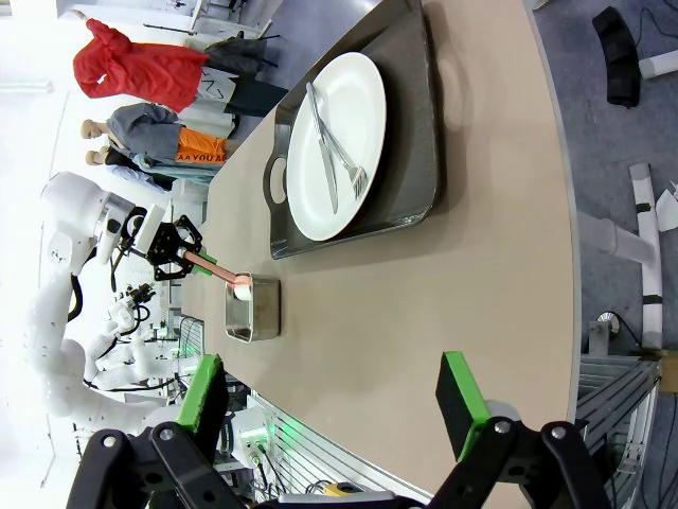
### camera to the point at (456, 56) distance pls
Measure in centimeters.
33.5

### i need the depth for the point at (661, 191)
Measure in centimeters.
78.8

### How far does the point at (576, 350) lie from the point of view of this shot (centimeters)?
23.2

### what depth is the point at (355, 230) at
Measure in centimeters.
46.5

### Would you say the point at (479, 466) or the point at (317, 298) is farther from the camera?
point at (317, 298)

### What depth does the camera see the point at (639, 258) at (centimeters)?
77.1

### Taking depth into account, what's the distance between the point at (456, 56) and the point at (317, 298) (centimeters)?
36.9

